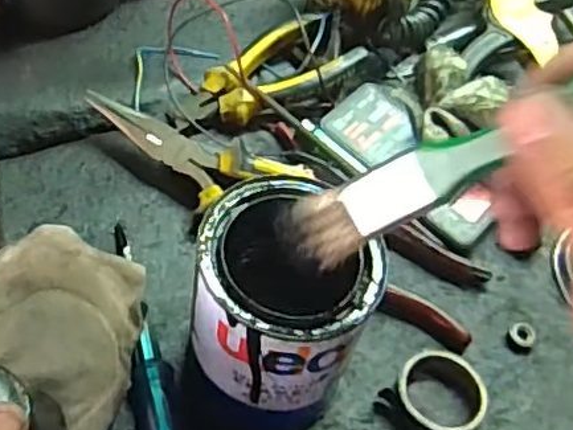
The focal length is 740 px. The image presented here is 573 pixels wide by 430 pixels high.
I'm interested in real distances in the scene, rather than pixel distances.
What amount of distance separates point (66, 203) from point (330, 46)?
8.36 inches

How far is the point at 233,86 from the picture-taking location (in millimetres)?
496

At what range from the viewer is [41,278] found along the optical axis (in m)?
0.40

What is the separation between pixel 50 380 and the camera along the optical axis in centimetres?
37.1

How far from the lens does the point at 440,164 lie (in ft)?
0.89

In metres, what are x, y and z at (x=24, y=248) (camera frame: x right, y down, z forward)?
(-0.153, 0.019, 0.423)

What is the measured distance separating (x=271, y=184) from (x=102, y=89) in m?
0.20

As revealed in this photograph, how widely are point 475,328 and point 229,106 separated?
0.650ft

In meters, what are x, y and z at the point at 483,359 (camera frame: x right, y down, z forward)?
(0.106, 0.077, 0.446)

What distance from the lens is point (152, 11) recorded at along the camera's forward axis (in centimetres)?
55.4

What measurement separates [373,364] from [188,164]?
0.15 metres

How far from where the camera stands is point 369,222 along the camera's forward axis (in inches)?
11.77

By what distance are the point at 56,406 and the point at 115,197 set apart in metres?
0.14

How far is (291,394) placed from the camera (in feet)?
1.20

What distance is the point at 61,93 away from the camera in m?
0.49

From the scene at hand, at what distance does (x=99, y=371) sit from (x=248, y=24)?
0.990 ft

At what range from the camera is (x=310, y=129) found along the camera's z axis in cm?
48.2

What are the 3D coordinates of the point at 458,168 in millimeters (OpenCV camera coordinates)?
(59, -17, 268)
